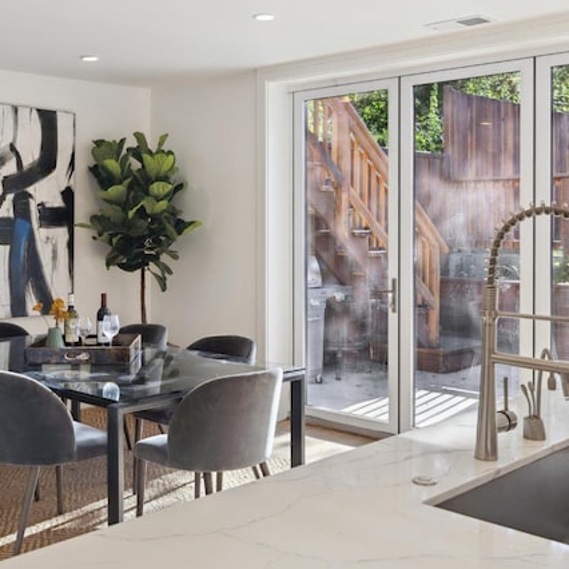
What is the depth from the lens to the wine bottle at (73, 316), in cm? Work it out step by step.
Edges: (71, 293), (71, 344)
Real size across the view ≈ 27.2 cm
Size in the image = 344 − 293 = 51 px
Focal length ≈ 840 px
Depth = focal length × real size ÷ size in the image = 840 × 27.2 ÷ 51 = 448.0 cm
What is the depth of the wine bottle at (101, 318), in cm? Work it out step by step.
Edges: (104, 292), (100, 344)
Real size across the view ≈ 26.9 cm
Size in the image = √((104 − 100)² + (344 − 292)²) = 52 px
Depth = focal length × real size ÷ size in the image = 840 × 26.9 ÷ 52 = 434.5 cm
